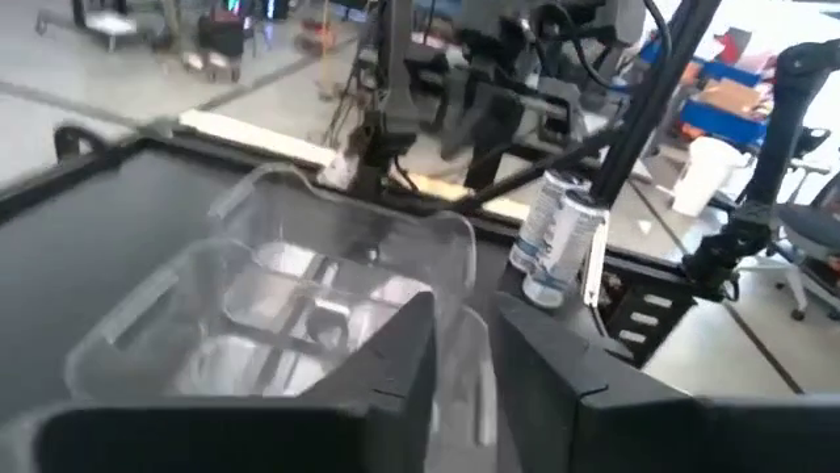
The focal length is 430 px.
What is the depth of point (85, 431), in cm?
3.5
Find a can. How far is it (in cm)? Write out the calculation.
Location: (553, 277)
Edges: (546, 242), (583, 259)
Apparent size = √((583 − 546)² + (259 − 242)²) = 41 px
Physical size ≈ 5.0 cm
Depth = focal length × physical size ÷ apparent size = 430 × 5.0 ÷ 41 = 52.4 cm
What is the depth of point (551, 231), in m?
0.540
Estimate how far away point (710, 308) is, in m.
2.489
